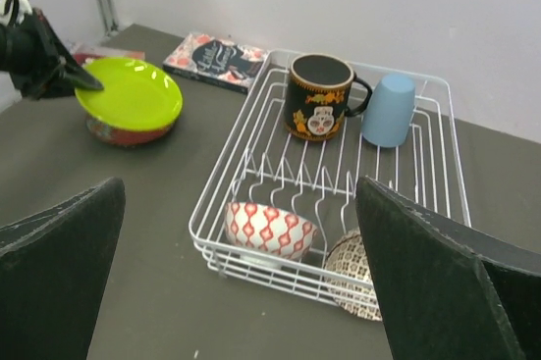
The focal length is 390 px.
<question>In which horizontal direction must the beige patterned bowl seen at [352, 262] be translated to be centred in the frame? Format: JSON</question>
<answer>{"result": "left"}</answer>
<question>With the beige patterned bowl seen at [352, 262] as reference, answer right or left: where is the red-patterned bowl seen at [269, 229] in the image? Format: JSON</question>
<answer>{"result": "left"}</answer>
